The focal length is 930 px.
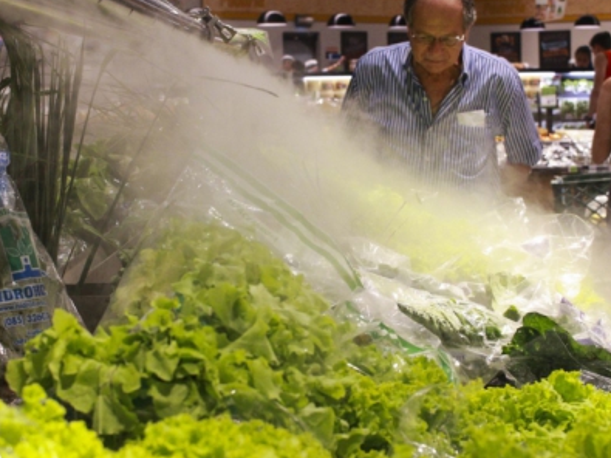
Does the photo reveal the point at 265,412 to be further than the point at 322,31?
No

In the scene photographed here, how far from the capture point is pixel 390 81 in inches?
154

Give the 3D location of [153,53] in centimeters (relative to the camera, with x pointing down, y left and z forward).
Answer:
(-44, 38, 234)

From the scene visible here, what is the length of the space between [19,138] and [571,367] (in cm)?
115

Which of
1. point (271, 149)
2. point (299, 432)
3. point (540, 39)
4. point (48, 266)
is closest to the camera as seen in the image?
point (299, 432)

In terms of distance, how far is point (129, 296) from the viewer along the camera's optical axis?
1.59 m

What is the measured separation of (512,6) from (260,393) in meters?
22.5

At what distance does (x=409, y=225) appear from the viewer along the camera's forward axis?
277 centimetres

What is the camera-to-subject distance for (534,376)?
5.96 ft

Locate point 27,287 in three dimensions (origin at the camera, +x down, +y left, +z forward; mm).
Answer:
(97, 465, 1566)

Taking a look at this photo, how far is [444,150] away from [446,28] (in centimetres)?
52

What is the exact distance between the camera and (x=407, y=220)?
279cm

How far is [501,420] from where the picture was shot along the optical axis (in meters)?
1.44

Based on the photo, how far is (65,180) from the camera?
1798 mm

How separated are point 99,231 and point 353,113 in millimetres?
2155

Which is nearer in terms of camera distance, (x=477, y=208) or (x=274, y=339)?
(x=274, y=339)

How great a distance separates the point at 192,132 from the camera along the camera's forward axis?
7.25ft

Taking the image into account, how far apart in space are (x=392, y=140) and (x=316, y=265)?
6.85 ft

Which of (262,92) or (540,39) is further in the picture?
(540,39)

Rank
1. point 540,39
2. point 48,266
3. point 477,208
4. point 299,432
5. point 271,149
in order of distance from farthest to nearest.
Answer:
point 540,39 → point 477,208 → point 271,149 → point 48,266 → point 299,432

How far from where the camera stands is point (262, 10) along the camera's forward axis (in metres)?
19.2

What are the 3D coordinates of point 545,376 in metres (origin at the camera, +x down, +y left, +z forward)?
(0.29, -0.47, 1.81)

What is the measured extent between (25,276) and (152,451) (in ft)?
2.12
